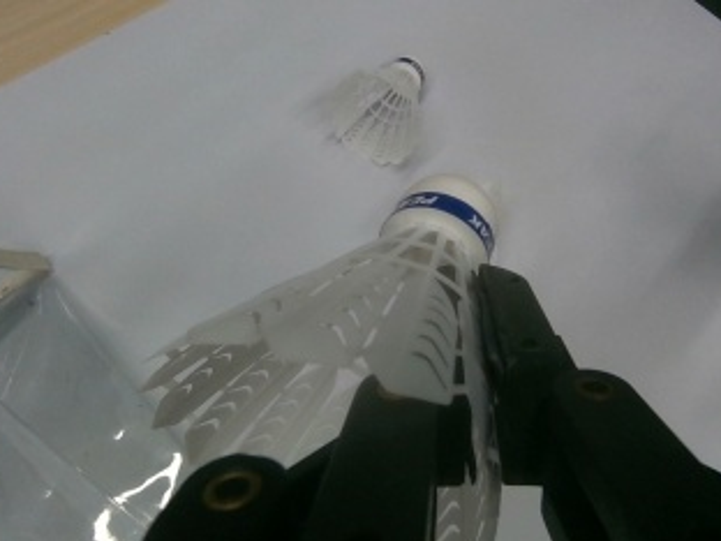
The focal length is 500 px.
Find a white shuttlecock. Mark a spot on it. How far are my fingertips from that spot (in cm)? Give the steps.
Where the fingertips would meet: at (461, 310), depth ≈ 11.4 cm
White shuttlecock: at (375, 98), depth ≈ 34.6 cm
Forward = object depth - fingertip depth = 34.6 - 11.4 = 23.2 cm
Right of the fingertips ≈ -4.0 cm
Down from the fingertips ≈ -13.1 cm
Distance = sqrt(forward^2 + right^2 + down^2) = sqrt(23.2^2 + (-4.0)^2 + (-13.1)^2) = 26.9 cm
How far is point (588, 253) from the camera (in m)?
0.34
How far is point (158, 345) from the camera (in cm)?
27.6
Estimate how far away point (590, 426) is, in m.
0.06
